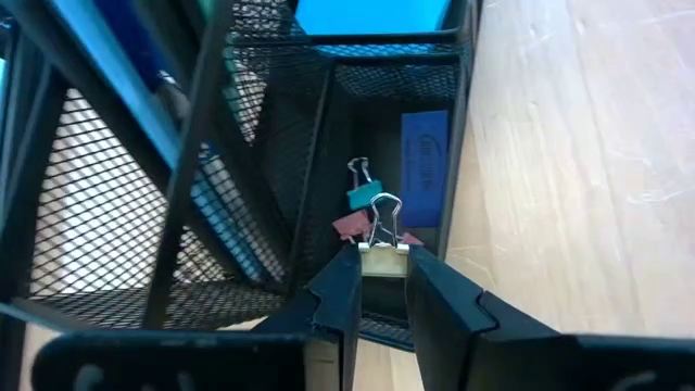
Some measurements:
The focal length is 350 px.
### Scanning this photo from bottom to top, which of the blue eraser or the pink clip near (349, 225) do you reach last?
the blue eraser

### If fog creeps into the image from the top edge, which of the pink clip near (349, 225) or the blue eraser is swallowed first?
the blue eraser

